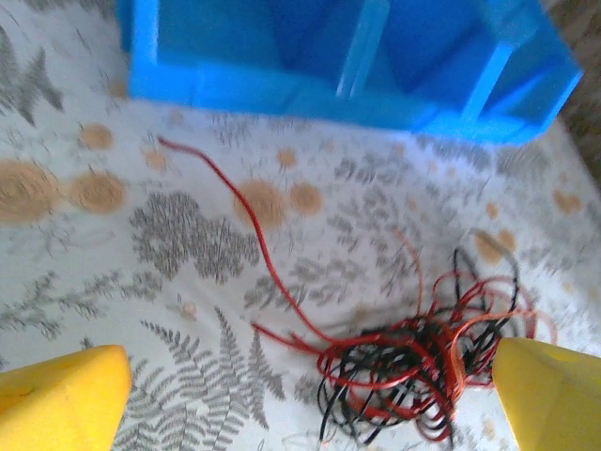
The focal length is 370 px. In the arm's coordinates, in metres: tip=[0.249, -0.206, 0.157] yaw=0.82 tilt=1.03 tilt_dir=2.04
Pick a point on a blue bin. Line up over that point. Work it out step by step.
Blue bin: pixel (470, 69)
Spot straight below the gripper: (187, 391)
Error right in the image ~ 0.206 m
Error up in the image ~ 0.275 m
Image right, in the arm's axes = (cos(yaw), sin(yaw)) = (cos(0.82), sin(0.82)) = (0.682, 0.731)
Image up, in the arm's axes = (-sin(yaw), cos(yaw)) = (-0.731, 0.682)
Move = error right * image right + error up * image up = 0.206 * (0.682, 0.731) + 0.275 * (-0.731, 0.682) = (-0.061, 0.338) m
Goal = tip + move = (0.249, -0.206) + (-0.061, 0.338) = (0.188, 0.132) m
Length of the move = sqrt((-0.061)**2 + 0.338**2) = 0.343 m
Lined up before moving (within 0.02 m)? 0.343 >= 0.02, so no
